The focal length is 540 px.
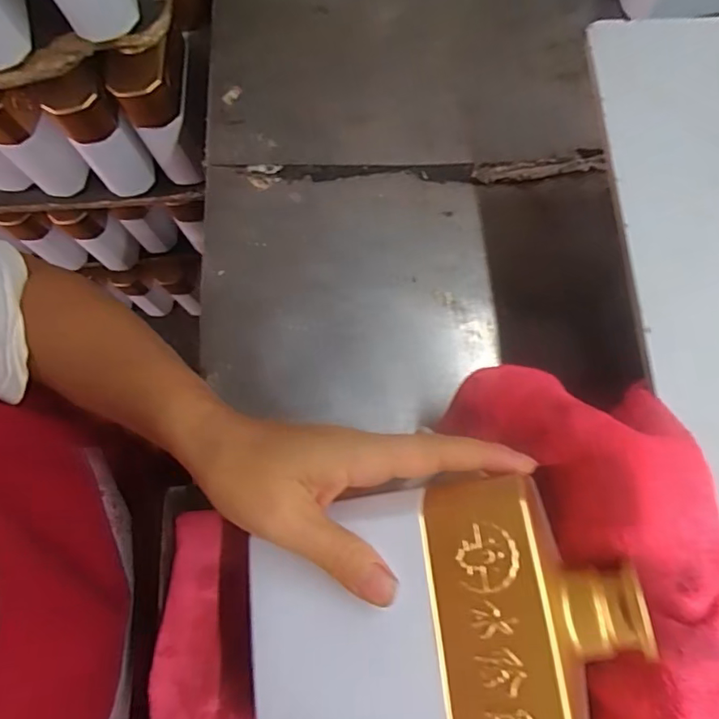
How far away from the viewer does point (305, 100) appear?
44.6 cm

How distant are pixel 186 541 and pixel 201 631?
0.046m

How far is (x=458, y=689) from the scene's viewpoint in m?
0.206

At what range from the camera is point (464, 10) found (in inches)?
18.07

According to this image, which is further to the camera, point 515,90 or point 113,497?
point 515,90

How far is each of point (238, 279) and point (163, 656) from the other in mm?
245

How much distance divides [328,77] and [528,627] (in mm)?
424

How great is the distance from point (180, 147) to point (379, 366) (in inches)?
13.57

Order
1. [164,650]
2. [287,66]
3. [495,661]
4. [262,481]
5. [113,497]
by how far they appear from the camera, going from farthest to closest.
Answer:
[287,66], [113,497], [164,650], [262,481], [495,661]

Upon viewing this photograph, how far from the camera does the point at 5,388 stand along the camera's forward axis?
0.320 m

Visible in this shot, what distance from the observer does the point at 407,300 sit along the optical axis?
0.395m

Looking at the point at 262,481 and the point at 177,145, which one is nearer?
the point at 262,481

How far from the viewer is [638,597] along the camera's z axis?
0.204 meters

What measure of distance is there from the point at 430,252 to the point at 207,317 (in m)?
0.171

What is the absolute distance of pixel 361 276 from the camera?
0.402m

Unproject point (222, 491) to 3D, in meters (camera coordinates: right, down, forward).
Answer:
(-0.060, 0.058, 0.234)

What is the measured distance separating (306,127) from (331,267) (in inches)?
4.97

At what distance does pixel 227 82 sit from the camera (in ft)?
1.470

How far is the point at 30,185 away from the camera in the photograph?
614mm

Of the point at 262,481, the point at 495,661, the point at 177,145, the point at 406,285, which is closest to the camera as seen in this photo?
the point at 495,661

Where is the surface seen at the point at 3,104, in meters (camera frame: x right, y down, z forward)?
(-0.329, -0.236, 0.499)

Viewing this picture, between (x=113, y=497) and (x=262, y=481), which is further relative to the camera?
(x=113, y=497)

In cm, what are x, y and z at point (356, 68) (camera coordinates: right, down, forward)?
(-0.3, -24.3, 44.9)
